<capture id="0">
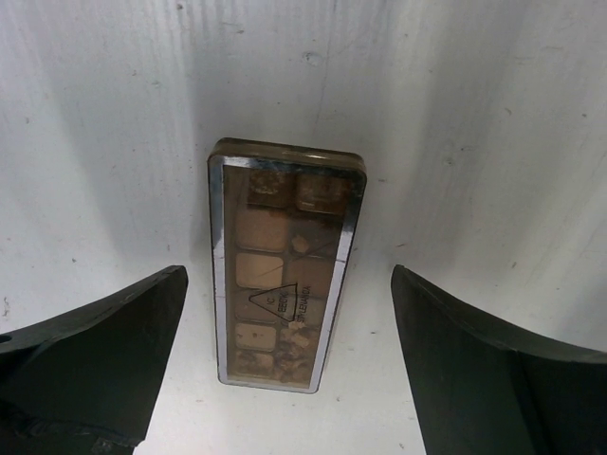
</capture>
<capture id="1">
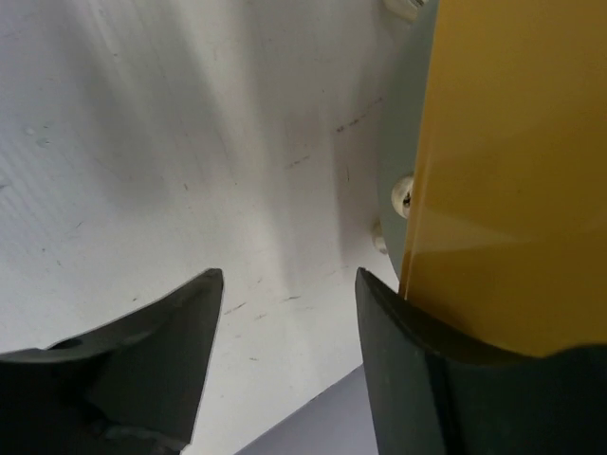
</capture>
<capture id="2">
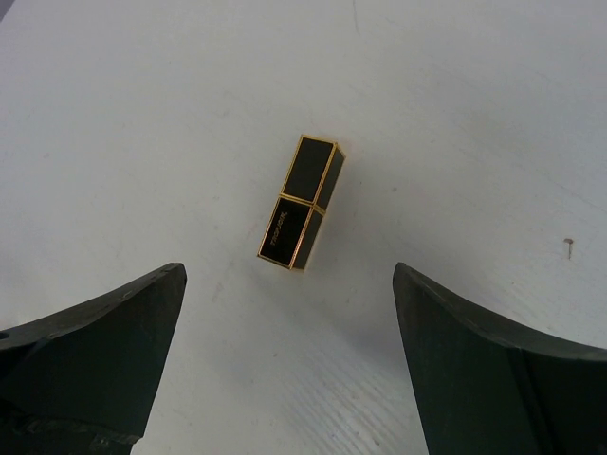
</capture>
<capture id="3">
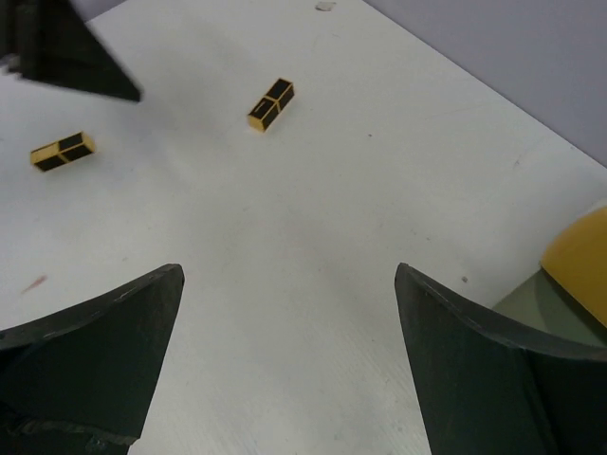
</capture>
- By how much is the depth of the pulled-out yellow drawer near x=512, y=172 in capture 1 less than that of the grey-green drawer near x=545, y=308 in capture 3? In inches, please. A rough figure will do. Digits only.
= 9
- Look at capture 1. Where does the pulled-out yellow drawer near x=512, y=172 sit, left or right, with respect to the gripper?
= right
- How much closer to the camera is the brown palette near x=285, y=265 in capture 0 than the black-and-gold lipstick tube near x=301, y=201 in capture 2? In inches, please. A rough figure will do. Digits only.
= 2
